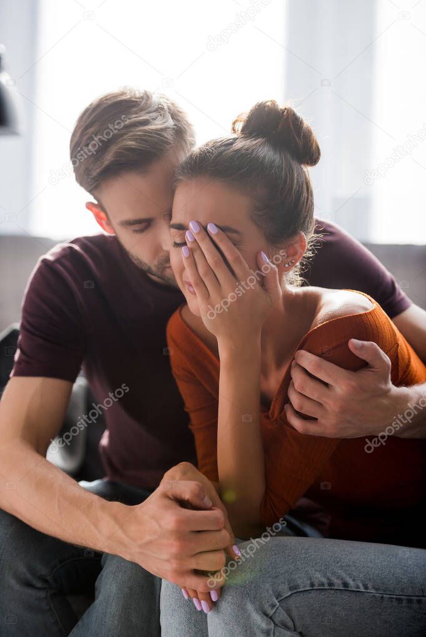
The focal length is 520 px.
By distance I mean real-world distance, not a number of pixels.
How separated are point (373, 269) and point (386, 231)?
0.49 metres

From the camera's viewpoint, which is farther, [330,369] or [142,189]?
[142,189]

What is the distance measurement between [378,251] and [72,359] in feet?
2.80

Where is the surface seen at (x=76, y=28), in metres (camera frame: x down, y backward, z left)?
(-0.78, -1.40, 0.37)

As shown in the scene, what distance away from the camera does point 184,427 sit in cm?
93

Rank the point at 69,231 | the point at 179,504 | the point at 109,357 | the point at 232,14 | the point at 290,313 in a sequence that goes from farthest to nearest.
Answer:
the point at 69,231 → the point at 232,14 → the point at 109,357 → the point at 290,313 → the point at 179,504

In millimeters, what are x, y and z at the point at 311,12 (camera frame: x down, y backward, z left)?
(-837, -1433, -269)

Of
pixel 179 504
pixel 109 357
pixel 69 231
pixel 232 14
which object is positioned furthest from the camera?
pixel 69 231

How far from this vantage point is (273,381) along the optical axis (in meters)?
0.79

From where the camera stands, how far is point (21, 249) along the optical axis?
1.71 m

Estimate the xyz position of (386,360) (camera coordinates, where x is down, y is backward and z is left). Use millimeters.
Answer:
(52, -647, -214)

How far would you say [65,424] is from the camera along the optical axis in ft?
3.85

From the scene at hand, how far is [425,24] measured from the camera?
1227 millimetres

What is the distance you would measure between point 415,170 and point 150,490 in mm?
996

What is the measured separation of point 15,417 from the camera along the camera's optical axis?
0.81 meters

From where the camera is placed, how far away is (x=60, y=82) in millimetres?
1490

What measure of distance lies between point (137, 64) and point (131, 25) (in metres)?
0.17

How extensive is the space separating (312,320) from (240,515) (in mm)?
285

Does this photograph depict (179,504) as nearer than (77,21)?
Yes

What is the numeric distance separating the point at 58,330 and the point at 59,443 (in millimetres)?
370

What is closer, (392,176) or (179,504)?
(179,504)

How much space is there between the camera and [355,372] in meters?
0.66

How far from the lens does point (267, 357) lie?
2.61ft
